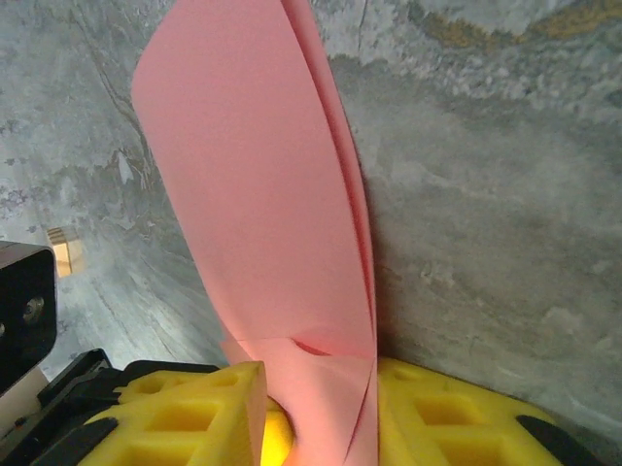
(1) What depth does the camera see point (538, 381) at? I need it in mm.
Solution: 66 mm
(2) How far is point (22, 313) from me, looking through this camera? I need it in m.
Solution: 0.126 m
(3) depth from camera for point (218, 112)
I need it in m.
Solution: 0.118 m
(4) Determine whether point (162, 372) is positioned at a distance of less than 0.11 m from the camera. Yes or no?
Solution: no
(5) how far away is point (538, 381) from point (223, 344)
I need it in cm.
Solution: 12.7 cm
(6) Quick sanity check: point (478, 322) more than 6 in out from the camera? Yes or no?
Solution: no
